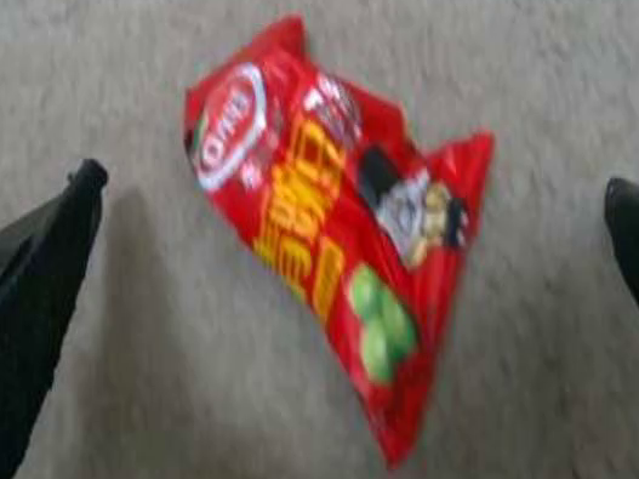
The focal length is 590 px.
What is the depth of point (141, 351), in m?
0.125
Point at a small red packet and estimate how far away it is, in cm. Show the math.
Pixel: (342, 257)
Edge pixels: (283, 278), (491, 138)
Apparent size = √((491 - 283)² + (278 - 138)²) = 251 px
Actual size ≈ 4.8 cm
Distance = focal length · actual size / apparent size = 590 · 4.8 / 251 = 11.3 cm
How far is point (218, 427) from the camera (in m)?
0.121
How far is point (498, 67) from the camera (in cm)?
13.5
